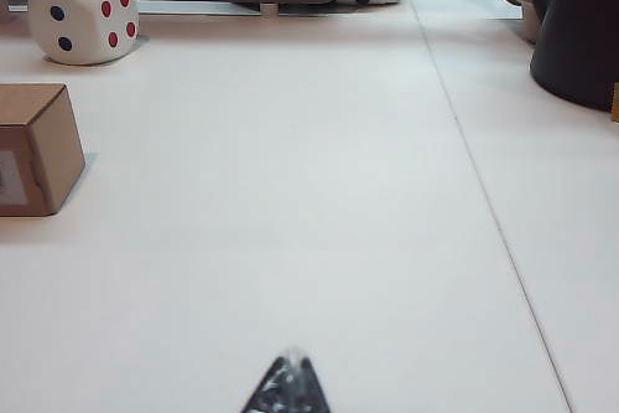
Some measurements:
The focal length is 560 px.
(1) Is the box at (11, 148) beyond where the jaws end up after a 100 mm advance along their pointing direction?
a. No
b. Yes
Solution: b
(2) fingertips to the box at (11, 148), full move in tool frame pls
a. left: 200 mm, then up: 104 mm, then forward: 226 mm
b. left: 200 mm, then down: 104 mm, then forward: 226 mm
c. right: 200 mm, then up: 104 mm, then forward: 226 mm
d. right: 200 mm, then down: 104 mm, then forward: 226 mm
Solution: b
